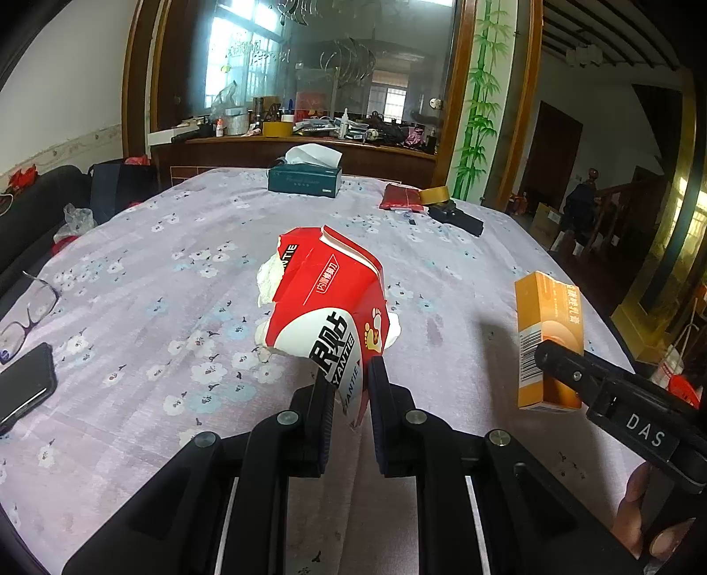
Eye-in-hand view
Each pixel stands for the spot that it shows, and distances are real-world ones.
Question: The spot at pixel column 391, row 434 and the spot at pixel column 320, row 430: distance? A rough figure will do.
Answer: approximately 2 centimeters

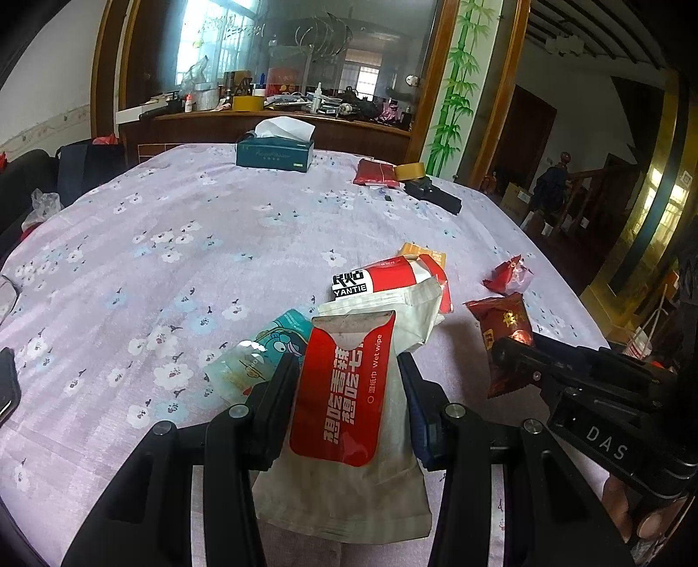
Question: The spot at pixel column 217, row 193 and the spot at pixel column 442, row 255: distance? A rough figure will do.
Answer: approximately 33 centimeters

